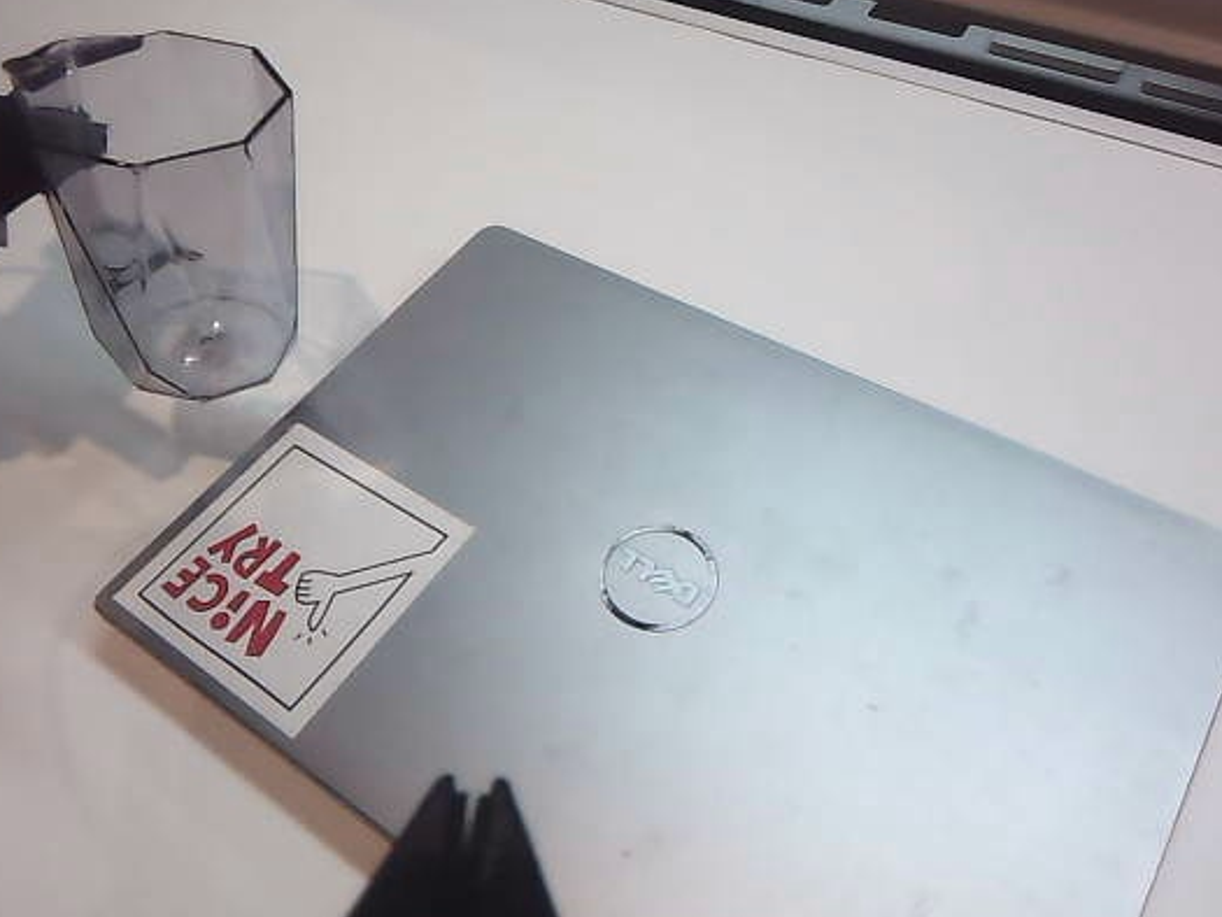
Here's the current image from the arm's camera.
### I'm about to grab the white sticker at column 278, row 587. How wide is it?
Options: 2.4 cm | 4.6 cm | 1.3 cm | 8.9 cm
8.9 cm

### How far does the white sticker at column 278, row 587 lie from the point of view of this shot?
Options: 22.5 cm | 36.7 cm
36.7 cm

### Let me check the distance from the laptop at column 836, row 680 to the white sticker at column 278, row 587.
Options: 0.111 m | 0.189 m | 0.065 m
0.189 m

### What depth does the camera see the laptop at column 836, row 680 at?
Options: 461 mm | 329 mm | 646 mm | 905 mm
329 mm

